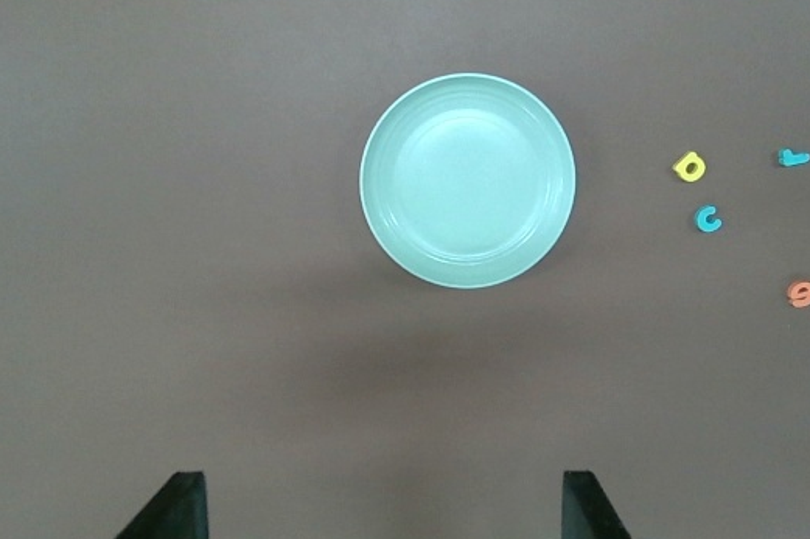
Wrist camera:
To point the jaws dead-on at the green plate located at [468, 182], how much should they move horizontally and vertically in the end effector's frame in inches? 2.0 right, 3.8 up
Along the approach axis only, how far from the fingertips to the green plate in inches? Leave out the unit. 16.4
